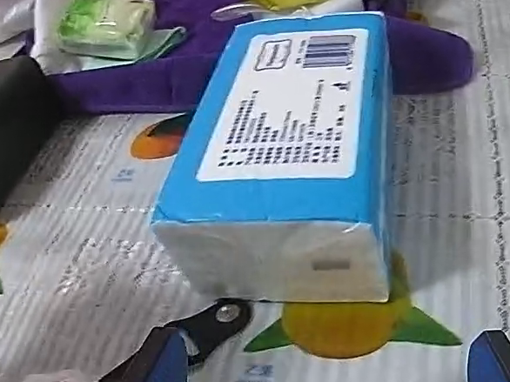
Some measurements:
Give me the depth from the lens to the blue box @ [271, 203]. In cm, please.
The camera is 19.8 cm from the blue box @ [271, 203].
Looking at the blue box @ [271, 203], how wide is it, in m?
The blue box @ [271, 203]: about 0.090 m.
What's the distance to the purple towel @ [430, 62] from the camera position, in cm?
Somewhere near 32.0 cm.
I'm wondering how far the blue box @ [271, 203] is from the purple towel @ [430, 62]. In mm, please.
roughly 172 mm
